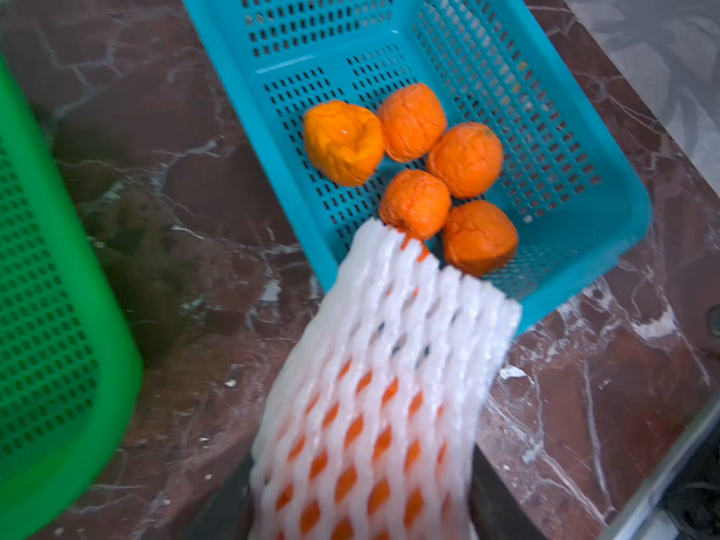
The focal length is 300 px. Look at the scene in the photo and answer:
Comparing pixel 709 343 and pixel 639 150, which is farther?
pixel 639 150

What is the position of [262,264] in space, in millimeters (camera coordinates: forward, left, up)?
(280, 90, 4)

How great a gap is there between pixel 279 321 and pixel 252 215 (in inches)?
3.88

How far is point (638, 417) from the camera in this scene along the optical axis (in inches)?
12.03

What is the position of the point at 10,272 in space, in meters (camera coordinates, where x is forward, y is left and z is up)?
(0.239, 0.272, -0.002)

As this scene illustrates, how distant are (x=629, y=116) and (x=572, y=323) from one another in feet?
0.997

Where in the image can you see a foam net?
[382, 375]

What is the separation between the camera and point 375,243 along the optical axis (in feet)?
0.232

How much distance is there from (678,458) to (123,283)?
54.9cm

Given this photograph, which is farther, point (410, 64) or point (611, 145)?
point (410, 64)

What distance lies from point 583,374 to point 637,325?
0.093 meters

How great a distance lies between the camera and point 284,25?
11.78 inches

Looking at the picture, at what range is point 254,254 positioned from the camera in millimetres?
281

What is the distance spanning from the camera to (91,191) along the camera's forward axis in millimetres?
270

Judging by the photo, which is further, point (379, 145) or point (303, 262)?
point (303, 262)

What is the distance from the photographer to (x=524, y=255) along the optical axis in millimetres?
281

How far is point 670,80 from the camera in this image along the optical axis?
1.456ft

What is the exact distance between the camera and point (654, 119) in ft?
1.367
